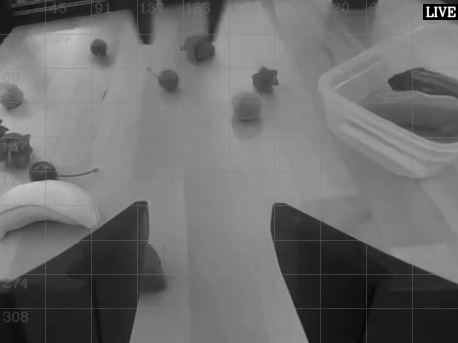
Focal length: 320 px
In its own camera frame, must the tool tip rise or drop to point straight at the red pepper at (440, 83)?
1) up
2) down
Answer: 1) up
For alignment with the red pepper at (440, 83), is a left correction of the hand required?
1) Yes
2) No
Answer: 2) No
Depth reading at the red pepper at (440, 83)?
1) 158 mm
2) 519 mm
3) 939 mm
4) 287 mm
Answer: 4) 287 mm
